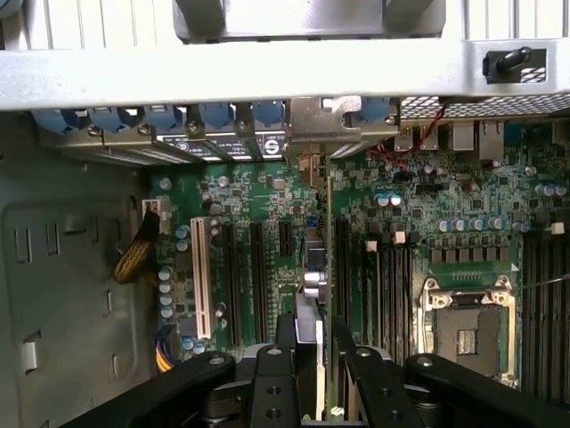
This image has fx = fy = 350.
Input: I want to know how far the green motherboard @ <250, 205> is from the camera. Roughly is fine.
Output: About 26 centimeters.
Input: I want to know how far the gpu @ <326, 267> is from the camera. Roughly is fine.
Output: About 14 centimeters.
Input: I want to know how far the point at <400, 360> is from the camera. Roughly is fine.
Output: About 26 centimeters.
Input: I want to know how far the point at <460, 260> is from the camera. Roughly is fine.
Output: About 26 centimeters.
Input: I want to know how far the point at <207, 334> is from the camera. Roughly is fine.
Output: About 25 centimeters.
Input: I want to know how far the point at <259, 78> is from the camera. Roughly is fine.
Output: About 10 centimeters.
